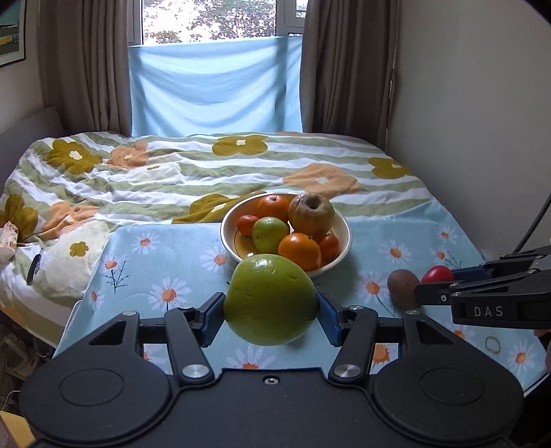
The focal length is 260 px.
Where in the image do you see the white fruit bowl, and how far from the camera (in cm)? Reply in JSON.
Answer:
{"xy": [339, 257], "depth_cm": 33.9}

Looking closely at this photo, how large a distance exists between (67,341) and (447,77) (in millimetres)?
1446

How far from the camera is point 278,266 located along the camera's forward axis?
0.427 ft

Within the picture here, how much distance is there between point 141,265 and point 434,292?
0.383 meters

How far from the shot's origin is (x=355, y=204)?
82.6 cm

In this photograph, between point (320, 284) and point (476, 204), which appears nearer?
point (320, 284)

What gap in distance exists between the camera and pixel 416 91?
1021 mm

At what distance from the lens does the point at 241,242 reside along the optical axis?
0.399 meters

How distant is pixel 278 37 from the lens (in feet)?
3.953

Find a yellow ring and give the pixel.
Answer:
[492,344]

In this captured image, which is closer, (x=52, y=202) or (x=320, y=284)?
(x=320, y=284)

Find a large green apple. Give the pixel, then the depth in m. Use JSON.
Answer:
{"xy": [270, 299], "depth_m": 0.121}

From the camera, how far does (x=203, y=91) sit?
1.379 meters

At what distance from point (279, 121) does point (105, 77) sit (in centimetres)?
117.6

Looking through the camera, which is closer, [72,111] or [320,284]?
[320,284]

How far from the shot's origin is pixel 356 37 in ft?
3.492

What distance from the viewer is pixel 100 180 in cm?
92.8

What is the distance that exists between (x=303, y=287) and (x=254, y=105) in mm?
1616

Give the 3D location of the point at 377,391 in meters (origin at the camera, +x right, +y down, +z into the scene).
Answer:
(0.026, 0.037, 0.051)

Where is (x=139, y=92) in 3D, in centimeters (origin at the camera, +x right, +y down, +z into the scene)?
(-85.4, -94.8, 130.4)
